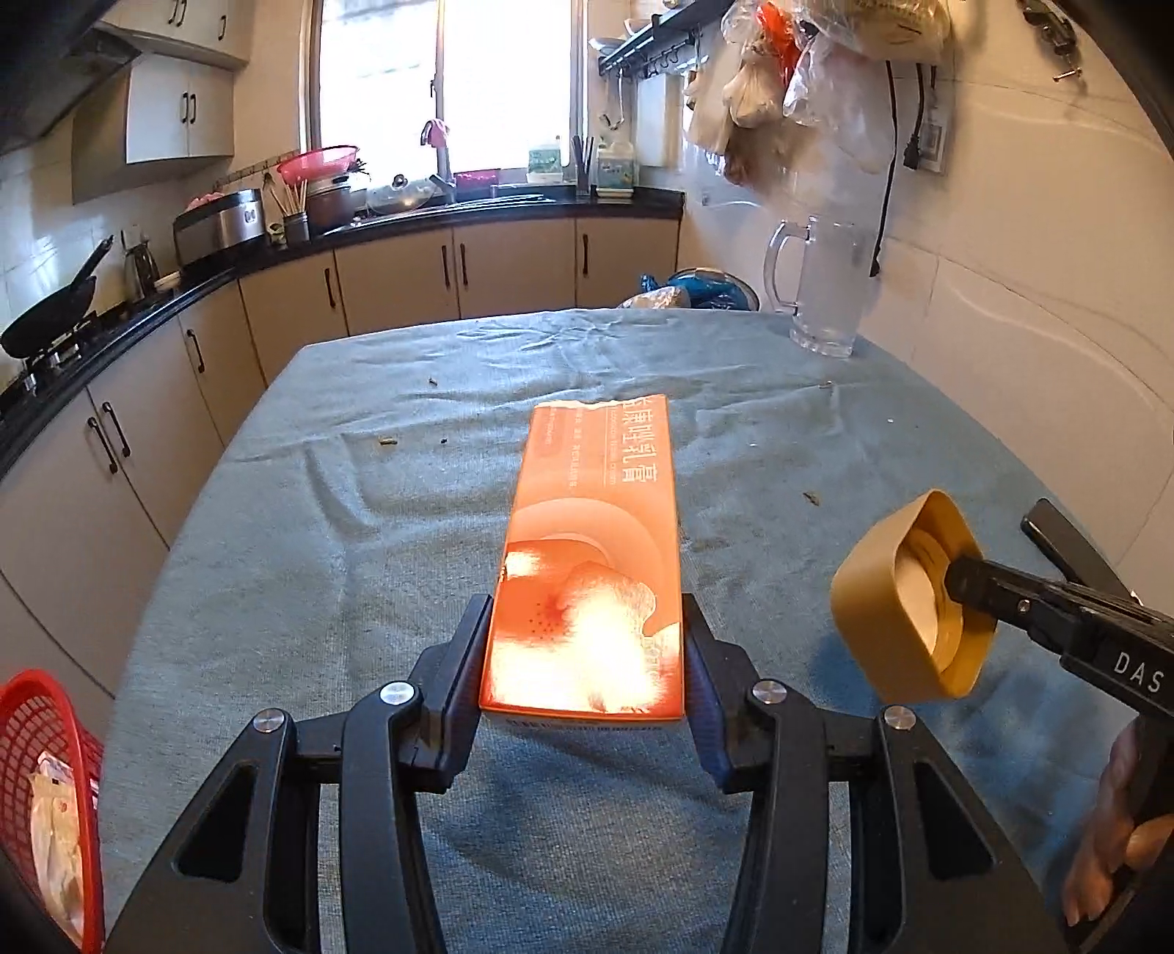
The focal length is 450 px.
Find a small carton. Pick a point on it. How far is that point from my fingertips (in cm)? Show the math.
Where the fingertips would meet: at (583, 606), depth: about 13.1 cm
Small carton: at (585, 627), depth: about 10.1 cm
Forward = object depth - fingertip depth = 10.1 - 13.1 = -3.0 cm
Right of the fingertips: about 0.1 cm
Down from the fingertips: about -0.3 cm
Total distance = sqrt(forward^2 + right^2 + down^2) = sqrt((-3.0)^2 + 0.1^2 + (-0.3)^2) = 3.0 cm
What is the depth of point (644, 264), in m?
1.312
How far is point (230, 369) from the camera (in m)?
1.011
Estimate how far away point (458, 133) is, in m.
1.351
